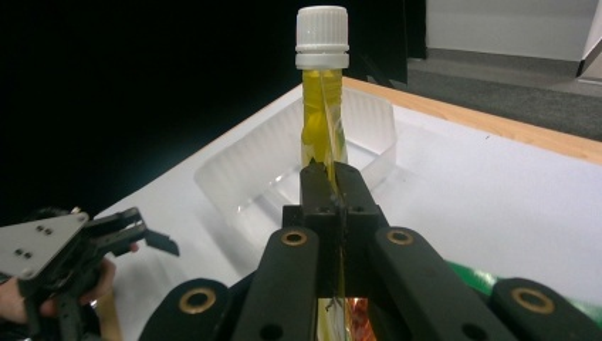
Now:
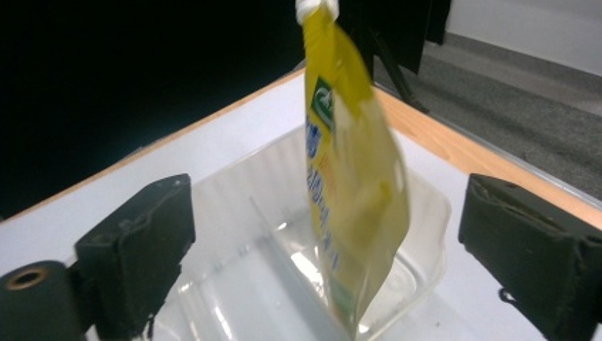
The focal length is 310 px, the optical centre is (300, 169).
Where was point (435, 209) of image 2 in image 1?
[387, 111]
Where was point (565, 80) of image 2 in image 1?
[537, 69]
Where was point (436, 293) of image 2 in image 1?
[403, 168]
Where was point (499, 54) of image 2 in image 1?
[476, 58]
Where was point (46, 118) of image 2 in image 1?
[112, 158]
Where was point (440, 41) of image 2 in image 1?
[424, 56]
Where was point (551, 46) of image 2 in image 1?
[517, 43]
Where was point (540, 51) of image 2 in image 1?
[509, 49]
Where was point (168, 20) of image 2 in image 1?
[198, 70]
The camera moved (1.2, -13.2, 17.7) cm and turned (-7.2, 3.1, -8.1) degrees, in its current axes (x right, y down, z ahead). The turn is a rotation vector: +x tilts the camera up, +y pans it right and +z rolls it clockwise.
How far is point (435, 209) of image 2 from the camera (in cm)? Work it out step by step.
Match in image 1: (387, 111)
Lens distortion: small
Corrected for the turn = (387, 111) rotated by (7.2, -3.1, 8.1) degrees = (382, 83)
Disparity in y = 83 - 209 = -126 px
Pixels from centre = 83 - 169 = -86 px
Depth = (focal length * move down - pixels from centre * move ahead) / disparity = (310 * (-13.2) - (-86) * 17.7) / (-126) = (-4092 - (-1522.2)) / (-126) = -2569.8 / (-126) = 20.4 cm
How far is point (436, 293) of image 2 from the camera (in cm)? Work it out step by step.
Match in image 1: (403, 168)
Lens distortion: small
Corrected for the turn = (403, 168) rotated by (7.2, -3.1, 8.1) degrees = (387, 143)
Disparity in y = 143 - 293 = -150 px
Pixels from centre = 143 - 169 = -26 px
Depth = (focal length * move down - pixels from centre * move ahead) / disparity = (310 * (-13.2) - (-26) * 17.7) / (-150) = (-4092 - (-460.2)) / (-150) = -3631.8 / (-150) = 24.2 cm
